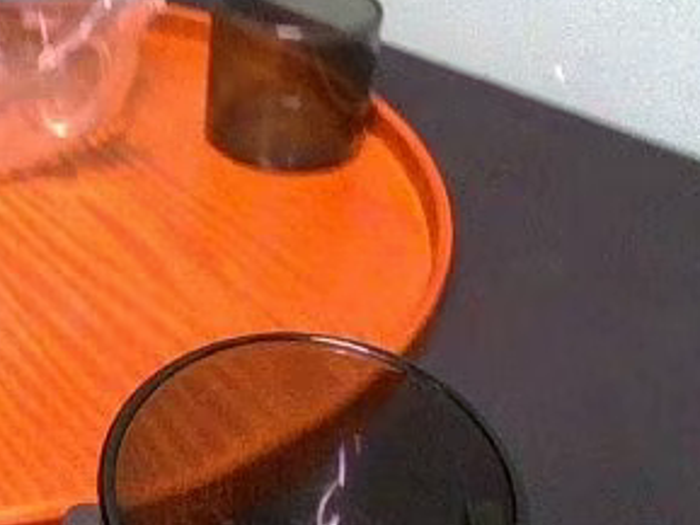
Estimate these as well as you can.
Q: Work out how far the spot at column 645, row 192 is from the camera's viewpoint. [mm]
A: 416 millimetres.
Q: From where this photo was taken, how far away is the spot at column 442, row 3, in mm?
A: Roughly 510 millimetres from the viewpoint.
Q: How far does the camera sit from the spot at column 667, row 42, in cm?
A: It's 45.4 centimetres away.
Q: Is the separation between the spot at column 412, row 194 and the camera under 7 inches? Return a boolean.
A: false
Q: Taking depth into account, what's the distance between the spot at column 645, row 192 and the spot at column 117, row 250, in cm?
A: Approximately 22.7 centimetres.
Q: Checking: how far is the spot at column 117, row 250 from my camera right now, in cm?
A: The camera is 31.7 centimetres from the spot at column 117, row 250.
